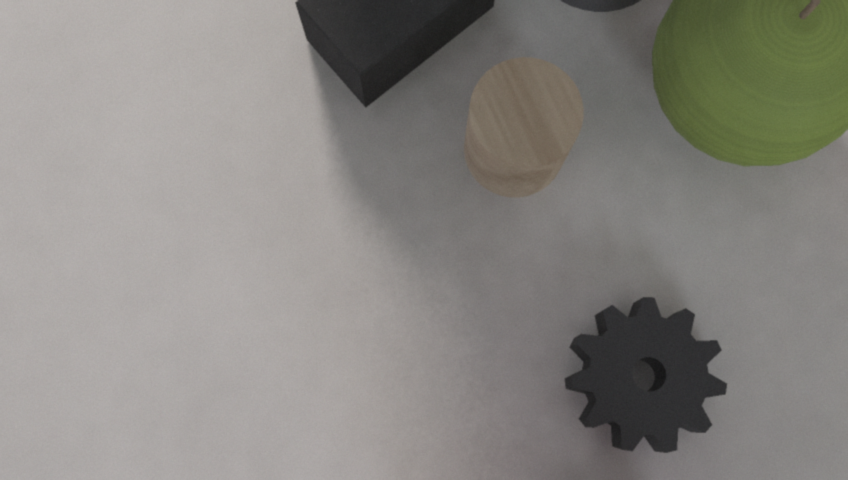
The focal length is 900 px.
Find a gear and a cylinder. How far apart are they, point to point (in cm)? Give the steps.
Gear: pixel (667, 364), depth ≈ 32.0 cm
Cylinder: pixel (521, 126), depth ≈ 30.9 cm
Offset across the image ≈ 9.9 cm
Depth offset = 32.0 - 30.9 = 1.1 cm
Straight-line distance = sqrt(offset across the image^2 + depth offset^2) = sqrt(9.9^2 + 1.1^2) = 10.0 cm
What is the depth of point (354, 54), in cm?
32.5
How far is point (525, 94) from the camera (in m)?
0.312
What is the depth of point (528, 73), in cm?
31.3
